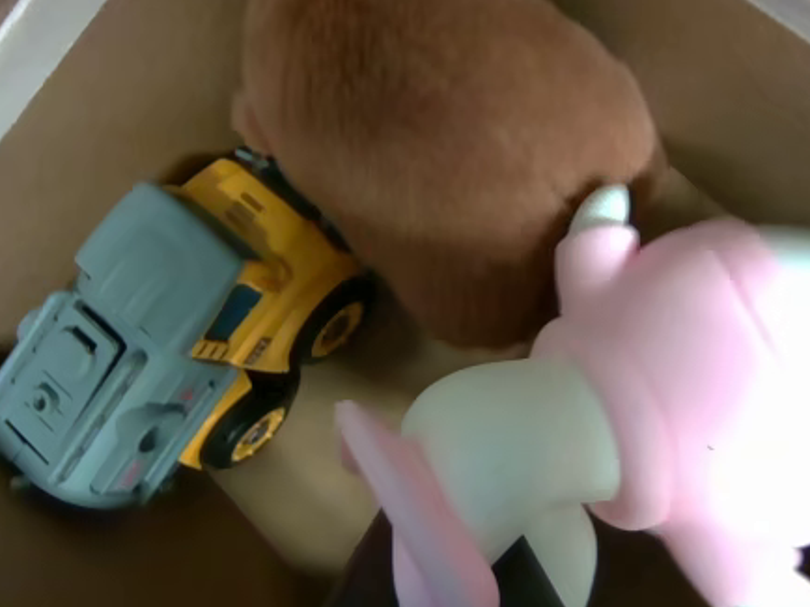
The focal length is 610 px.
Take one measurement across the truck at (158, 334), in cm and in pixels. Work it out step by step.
Actual size ≈ 7.5 cm
Edges: (76, 270), (277, 428)
Size in the image = √((277 − 76)² + (428 − 270)²) = 256 px
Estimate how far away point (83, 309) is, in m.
0.152
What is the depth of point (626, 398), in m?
0.092
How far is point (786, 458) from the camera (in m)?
0.093
